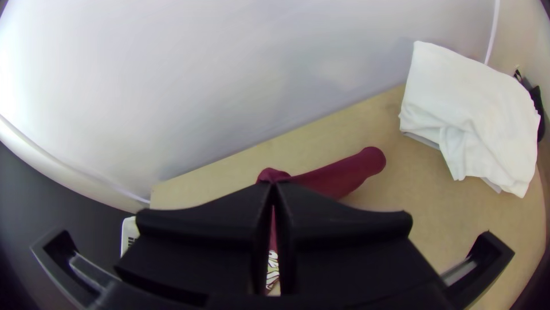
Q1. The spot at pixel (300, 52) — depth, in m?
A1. 0.390

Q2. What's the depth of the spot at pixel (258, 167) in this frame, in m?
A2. 0.472

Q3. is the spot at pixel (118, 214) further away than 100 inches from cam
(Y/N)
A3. N.

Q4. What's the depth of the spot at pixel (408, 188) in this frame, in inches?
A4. 11.0

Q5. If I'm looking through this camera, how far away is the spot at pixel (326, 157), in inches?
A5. 15.5

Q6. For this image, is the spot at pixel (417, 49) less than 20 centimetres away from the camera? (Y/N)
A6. N.

